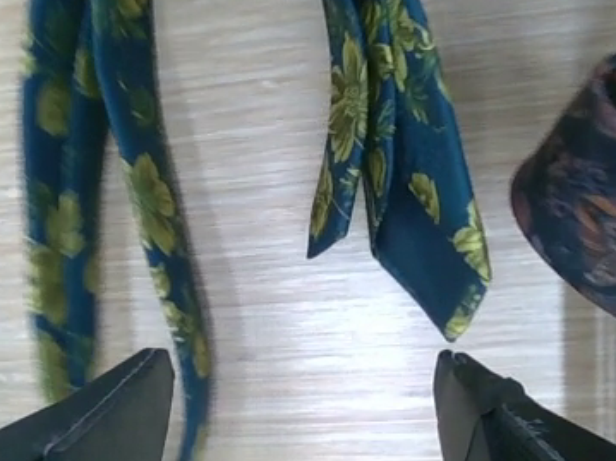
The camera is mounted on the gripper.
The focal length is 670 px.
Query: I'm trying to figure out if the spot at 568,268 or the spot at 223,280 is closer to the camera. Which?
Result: the spot at 568,268
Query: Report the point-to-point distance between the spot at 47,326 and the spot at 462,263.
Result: 200 mm
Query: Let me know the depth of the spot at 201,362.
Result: 319 mm
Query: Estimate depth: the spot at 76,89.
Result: 300 mm
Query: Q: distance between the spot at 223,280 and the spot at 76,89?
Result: 107 mm
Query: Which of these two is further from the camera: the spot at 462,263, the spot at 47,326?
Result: the spot at 47,326
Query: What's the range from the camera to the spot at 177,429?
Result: 336 mm
